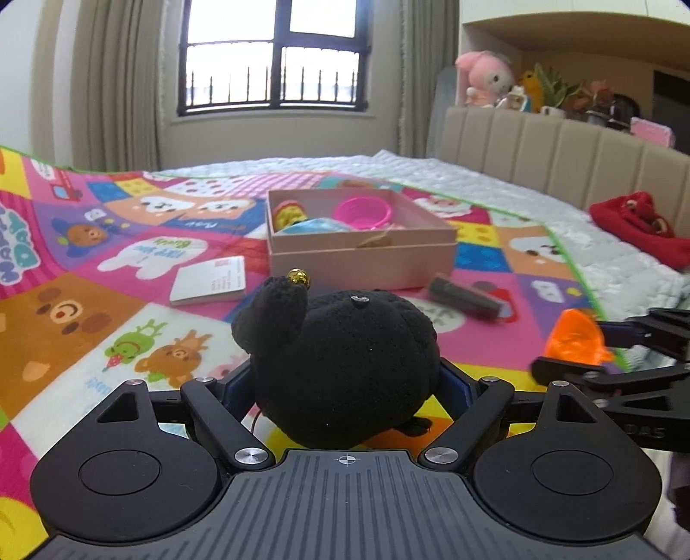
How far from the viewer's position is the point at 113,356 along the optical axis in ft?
0.703

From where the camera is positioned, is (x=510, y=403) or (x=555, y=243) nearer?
(x=510, y=403)

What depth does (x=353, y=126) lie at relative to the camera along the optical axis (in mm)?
2244

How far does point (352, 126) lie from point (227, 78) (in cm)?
100.9

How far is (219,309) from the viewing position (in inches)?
11.21

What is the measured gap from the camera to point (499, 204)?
75.1cm

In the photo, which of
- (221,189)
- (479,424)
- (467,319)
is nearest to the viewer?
(479,424)

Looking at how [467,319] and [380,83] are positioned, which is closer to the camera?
[467,319]

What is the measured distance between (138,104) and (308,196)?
80.55 inches

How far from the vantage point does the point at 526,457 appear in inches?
2.15

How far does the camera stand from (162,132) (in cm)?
176.1

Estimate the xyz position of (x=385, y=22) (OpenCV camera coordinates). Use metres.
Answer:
(0.309, -2.050, 1.878)

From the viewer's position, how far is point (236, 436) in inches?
2.67

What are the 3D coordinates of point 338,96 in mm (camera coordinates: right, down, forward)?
(-57, -1436, 2148)

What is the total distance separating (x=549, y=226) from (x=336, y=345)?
2.360 ft

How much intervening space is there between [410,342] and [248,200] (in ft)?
1.942

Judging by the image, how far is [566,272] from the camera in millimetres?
375

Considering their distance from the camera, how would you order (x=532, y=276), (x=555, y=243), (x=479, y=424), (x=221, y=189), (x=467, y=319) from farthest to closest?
1. (x=221, y=189)
2. (x=555, y=243)
3. (x=532, y=276)
4. (x=467, y=319)
5. (x=479, y=424)

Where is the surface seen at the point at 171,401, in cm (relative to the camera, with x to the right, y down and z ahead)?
(-5.3, 3.5, 8.4)

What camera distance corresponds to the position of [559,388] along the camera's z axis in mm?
83

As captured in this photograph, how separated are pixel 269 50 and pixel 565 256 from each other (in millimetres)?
2334

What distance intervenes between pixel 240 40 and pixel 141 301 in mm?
2319

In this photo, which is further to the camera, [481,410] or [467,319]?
[467,319]
